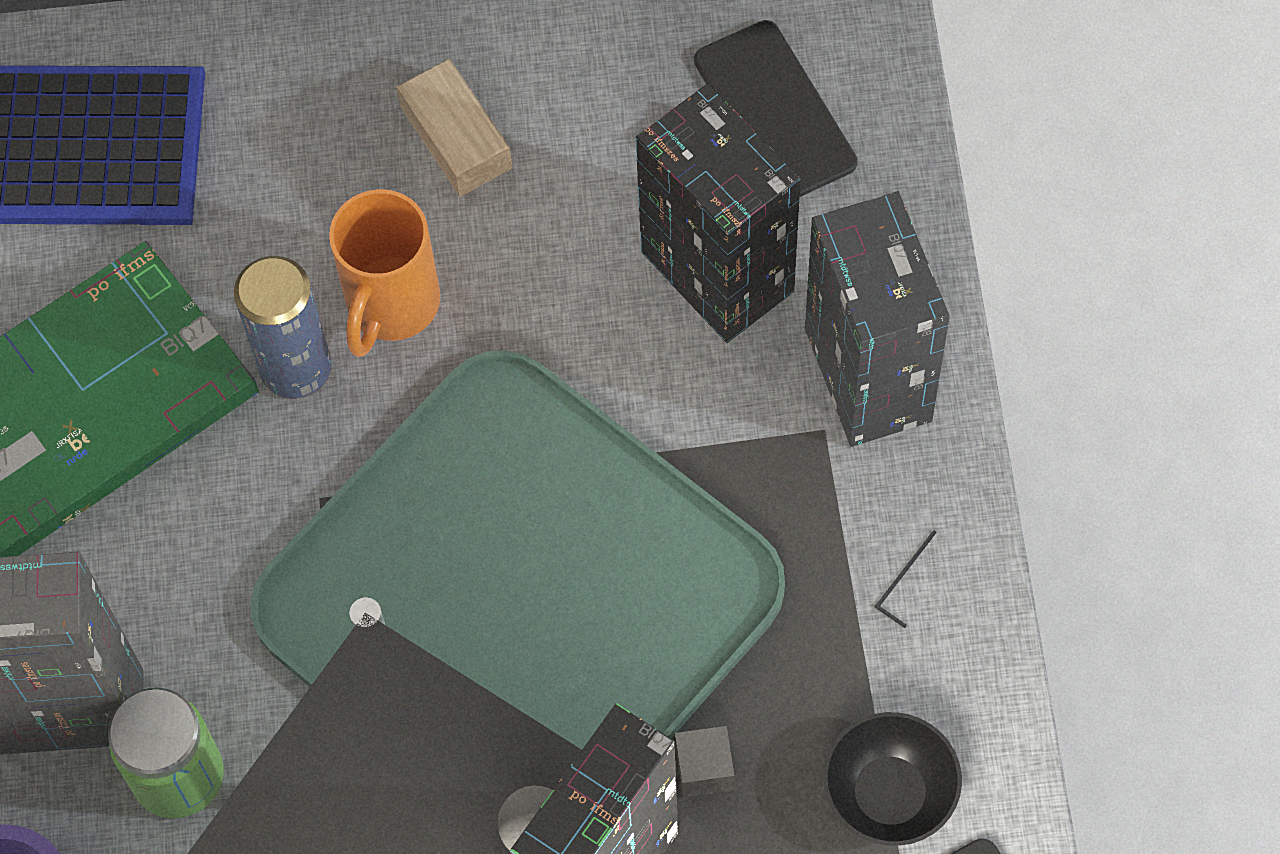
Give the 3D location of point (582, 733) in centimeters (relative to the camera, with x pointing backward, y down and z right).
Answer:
(-209.3, 21.2, -4.0)

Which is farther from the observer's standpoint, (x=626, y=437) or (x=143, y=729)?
(x=626, y=437)

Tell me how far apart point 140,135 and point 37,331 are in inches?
6.95

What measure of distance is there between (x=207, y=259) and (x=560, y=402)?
290 millimetres

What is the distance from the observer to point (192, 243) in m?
2.254

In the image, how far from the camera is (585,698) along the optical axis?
210.3 cm

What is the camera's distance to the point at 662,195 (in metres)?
2.113

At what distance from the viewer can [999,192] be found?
304.7 cm

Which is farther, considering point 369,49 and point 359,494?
point 369,49

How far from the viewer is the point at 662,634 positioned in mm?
2121

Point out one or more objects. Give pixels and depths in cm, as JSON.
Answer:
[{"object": "tray", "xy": [530, 557], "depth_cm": 214.6}, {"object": "phone", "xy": [778, 102], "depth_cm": 228.1}]

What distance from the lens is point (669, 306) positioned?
2.225 meters

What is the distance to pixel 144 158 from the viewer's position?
7.429 feet

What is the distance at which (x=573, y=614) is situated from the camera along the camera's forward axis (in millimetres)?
2128

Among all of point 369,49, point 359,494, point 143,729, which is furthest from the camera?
point 369,49

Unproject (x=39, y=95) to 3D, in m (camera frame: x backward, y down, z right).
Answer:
(-2.291, -0.251, -0.454)

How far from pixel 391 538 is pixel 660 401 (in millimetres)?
219

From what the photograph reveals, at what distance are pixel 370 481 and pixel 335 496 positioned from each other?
0.097 feet
